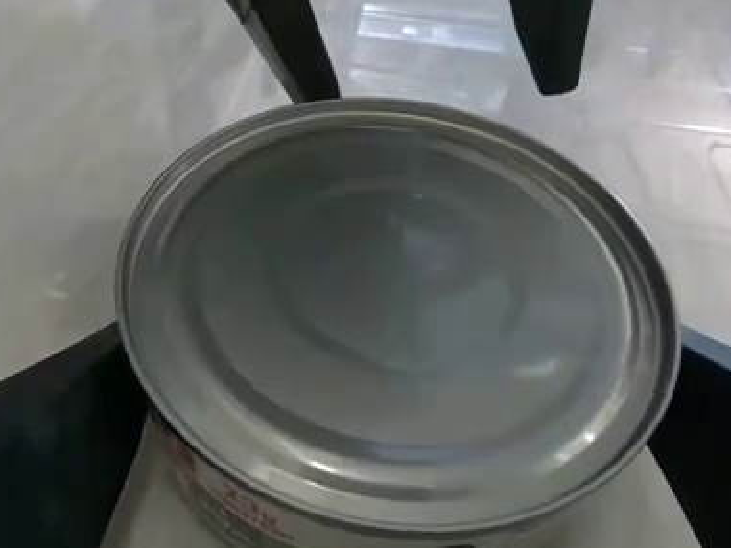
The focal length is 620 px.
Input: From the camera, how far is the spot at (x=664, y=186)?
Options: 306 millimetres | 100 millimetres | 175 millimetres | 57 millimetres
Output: 175 millimetres
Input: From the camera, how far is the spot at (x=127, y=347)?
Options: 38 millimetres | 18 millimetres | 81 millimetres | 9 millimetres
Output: 81 millimetres
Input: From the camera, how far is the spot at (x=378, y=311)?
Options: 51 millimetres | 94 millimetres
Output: 94 millimetres
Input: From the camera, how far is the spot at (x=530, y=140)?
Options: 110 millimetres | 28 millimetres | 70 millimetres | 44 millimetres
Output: 110 millimetres
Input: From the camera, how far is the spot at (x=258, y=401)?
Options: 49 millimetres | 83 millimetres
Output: 83 millimetres
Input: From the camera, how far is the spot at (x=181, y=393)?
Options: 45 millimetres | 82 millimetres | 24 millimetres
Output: 82 millimetres
